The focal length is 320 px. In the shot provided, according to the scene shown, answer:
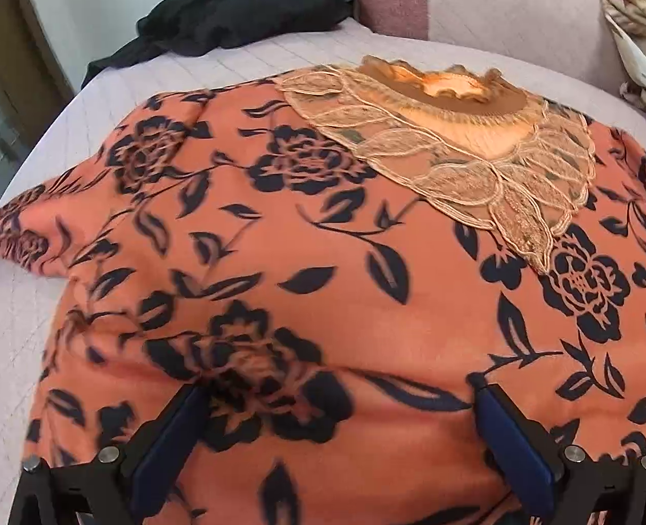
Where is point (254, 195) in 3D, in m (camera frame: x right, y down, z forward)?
(-0.038, -0.038, 0.171)

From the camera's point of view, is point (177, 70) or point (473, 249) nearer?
point (473, 249)

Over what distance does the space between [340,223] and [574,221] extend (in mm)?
152

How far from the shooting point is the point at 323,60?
30.1 centimetres

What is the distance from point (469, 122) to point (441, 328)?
17.1cm

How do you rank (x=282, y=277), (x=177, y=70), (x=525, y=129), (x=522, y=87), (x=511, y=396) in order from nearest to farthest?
(x=511, y=396) → (x=282, y=277) → (x=525, y=129) → (x=522, y=87) → (x=177, y=70)

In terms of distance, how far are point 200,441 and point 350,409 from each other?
0.193 ft

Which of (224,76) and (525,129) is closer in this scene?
(525,129)

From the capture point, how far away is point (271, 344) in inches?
4.80

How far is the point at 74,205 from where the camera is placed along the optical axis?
166 mm

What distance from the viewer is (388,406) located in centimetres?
10.5

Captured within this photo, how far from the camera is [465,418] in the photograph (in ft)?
0.33

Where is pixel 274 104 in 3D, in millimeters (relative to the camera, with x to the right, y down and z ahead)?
(-38, -122, 220)

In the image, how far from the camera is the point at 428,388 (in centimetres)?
10.9

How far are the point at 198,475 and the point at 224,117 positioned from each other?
23.1 centimetres

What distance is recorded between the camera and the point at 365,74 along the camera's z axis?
9.72 inches

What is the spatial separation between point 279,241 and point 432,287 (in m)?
0.07

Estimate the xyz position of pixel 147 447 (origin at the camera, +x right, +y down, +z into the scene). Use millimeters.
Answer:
(-49, 48, 65)

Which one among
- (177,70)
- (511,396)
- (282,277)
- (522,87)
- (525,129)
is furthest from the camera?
(177,70)

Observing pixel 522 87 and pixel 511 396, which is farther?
pixel 522 87

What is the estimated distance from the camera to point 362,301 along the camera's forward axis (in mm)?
133

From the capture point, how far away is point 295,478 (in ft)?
0.29

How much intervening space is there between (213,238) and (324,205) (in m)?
0.06
